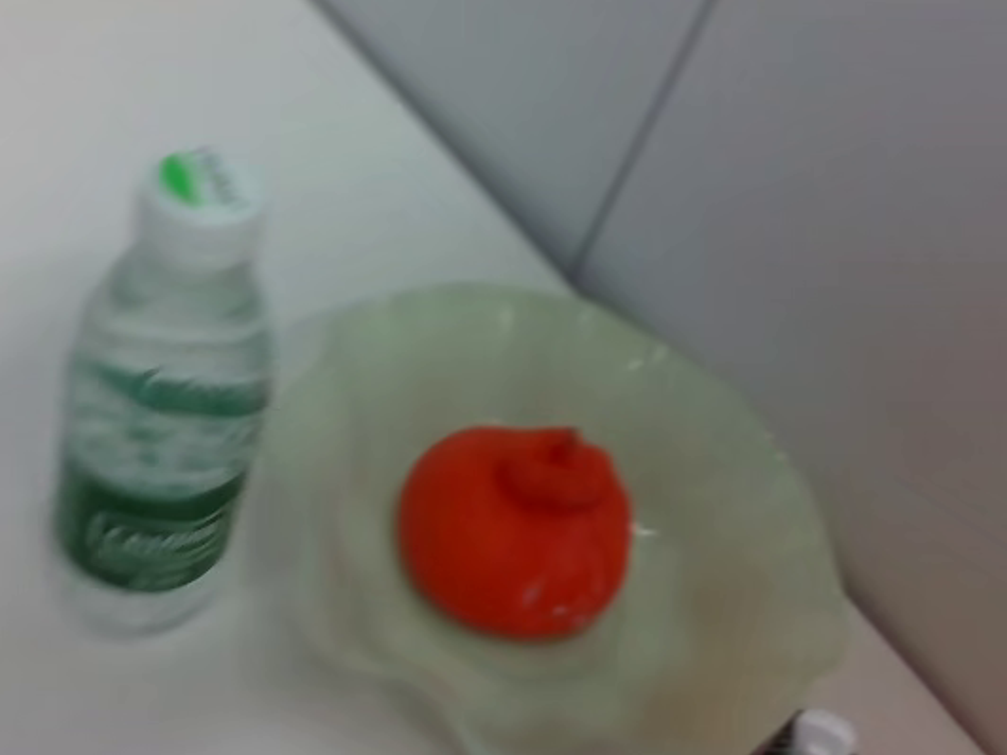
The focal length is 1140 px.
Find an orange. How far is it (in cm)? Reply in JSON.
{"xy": [515, 532], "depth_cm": 40.4}
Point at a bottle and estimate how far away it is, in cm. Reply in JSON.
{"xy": [159, 394], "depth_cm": 31.6}
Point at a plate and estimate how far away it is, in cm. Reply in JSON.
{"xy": [742, 489], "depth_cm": 46.2}
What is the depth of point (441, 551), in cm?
41.1
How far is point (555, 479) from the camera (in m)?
0.400
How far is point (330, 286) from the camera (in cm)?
53.9
